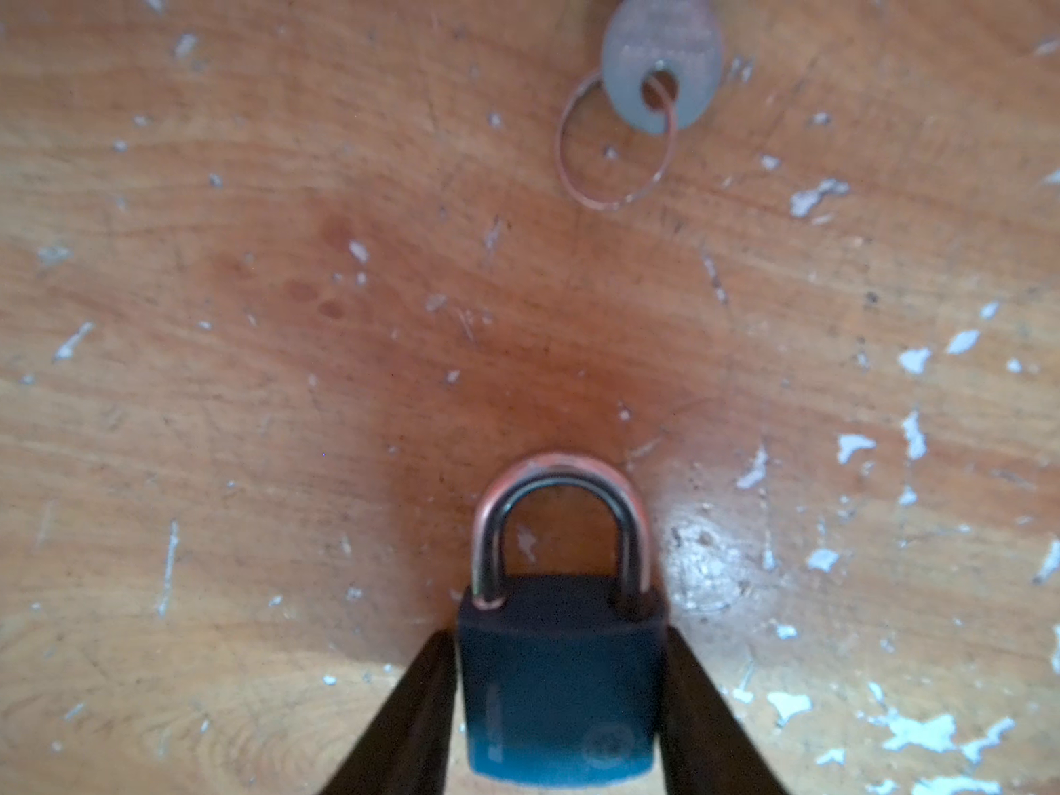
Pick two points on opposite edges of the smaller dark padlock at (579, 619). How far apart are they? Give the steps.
Actual span ≈ 3.7 cm
Endpoints: (458, 619), (666, 619)
Span in the image = 666 − 458 = 208 px
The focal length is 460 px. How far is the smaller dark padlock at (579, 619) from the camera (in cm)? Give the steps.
Distance = focal length × actual span ÷ span in the image = 460 × 3.7 ÷ 208 = 8.2 cm
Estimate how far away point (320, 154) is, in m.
0.070
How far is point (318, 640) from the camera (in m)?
0.096
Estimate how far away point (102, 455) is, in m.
0.084
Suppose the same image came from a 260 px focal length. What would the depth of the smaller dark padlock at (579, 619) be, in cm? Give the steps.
Distance = focal length × actual span ÷ span in the image = 260 × 3.7 ÷ 208 = 4.6 cm
